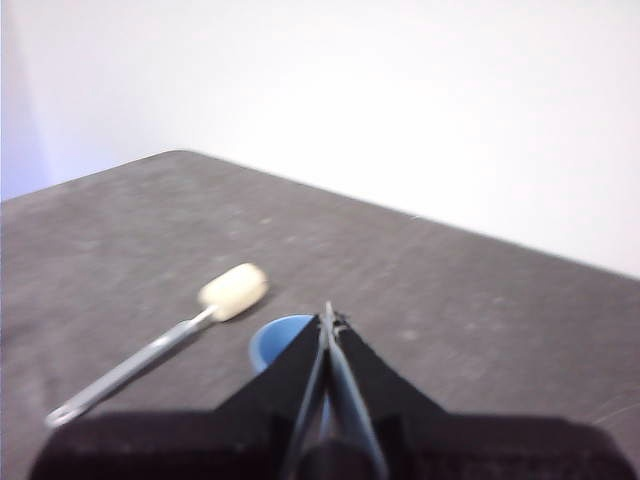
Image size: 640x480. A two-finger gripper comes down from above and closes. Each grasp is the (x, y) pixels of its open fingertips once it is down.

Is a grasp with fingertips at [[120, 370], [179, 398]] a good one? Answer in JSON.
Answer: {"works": false, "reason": "off_balance"}

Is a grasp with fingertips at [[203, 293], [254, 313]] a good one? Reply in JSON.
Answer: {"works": true}

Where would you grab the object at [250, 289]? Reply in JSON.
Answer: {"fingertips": [[199, 299], [233, 321]]}

